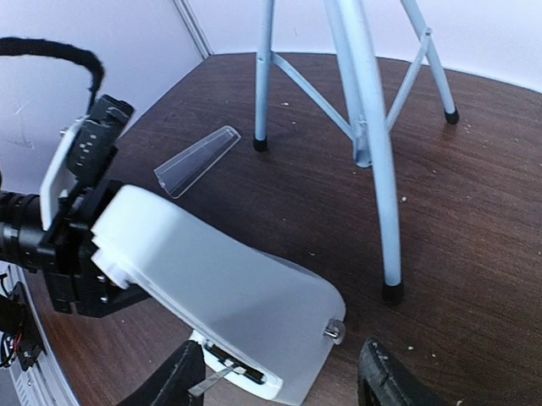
At what distance from the camera does the spot at pixel (133, 39) appear? Measure in inches. Answer: 22
Depth estimate for the spot at pixel (36, 131), please. Measure in inches. Answer: 18
Depth reading at the spot at pixel (291, 219)? Measure in inches. Answer: 12
Taking depth into account, what's the distance between the spot at pixel (151, 320) and the spot at pixel (120, 123)? Measure in inches. Answer: 9
